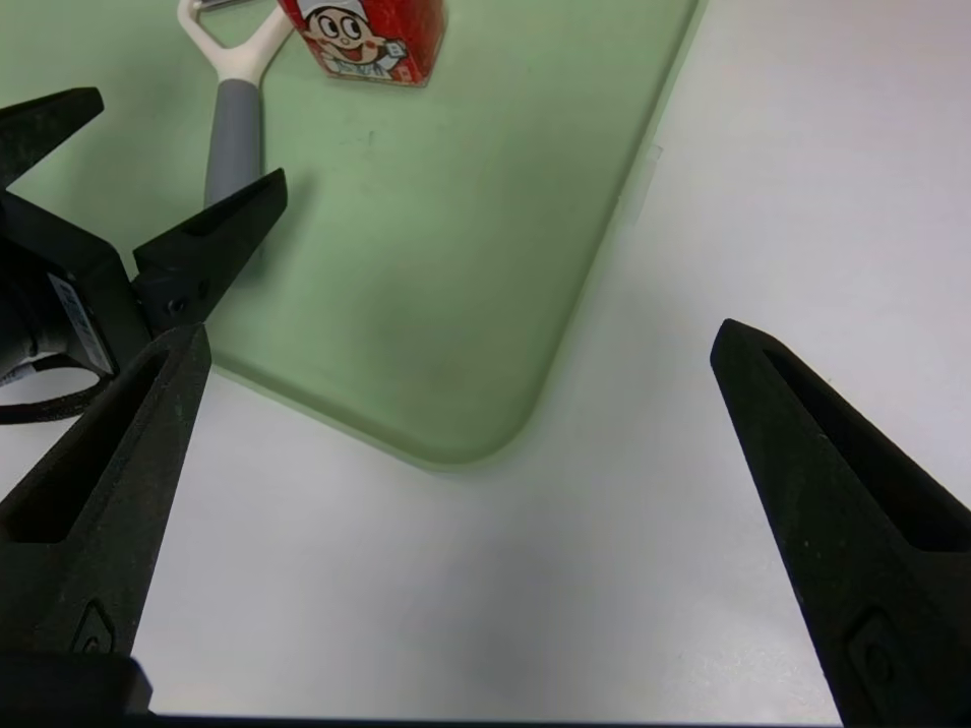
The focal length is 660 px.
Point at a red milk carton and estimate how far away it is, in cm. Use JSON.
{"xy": [371, 37], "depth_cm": 24.2}
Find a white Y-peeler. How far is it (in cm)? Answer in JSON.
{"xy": [236, 159], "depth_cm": 27.4}
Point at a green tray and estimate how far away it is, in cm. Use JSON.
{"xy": [399, 311], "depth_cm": 26.0}
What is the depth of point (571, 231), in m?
0.243
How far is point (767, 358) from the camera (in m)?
0.099
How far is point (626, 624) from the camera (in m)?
0.221
